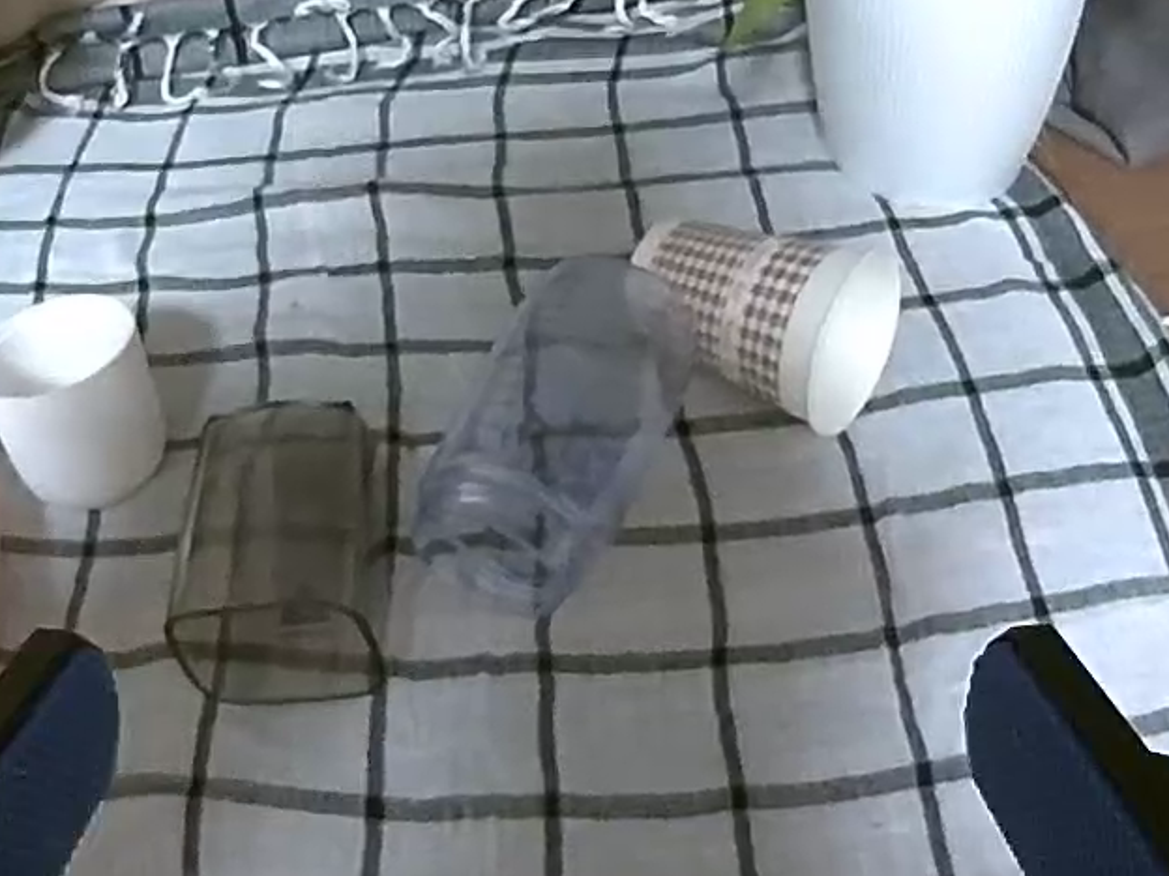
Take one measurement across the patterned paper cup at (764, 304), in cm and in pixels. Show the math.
Physical span: about 5.9 cm
Edges: (752, 395), (773, 237)
Apparent span = sqrt((773 - 752)^2 + (395 - 237)^2) = 159 px
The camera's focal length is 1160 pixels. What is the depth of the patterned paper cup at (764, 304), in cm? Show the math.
Distance = focal length * physical span / apparent span = 1160 * 5.9 / 159 = 43.0 cm
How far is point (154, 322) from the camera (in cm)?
51.0
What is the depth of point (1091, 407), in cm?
43.1
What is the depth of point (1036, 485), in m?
0.406
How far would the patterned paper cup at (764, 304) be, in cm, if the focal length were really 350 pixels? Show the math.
Distance = focal length * physical span / apparent span = 350 * 5.9 / 159 = 13.0 cm
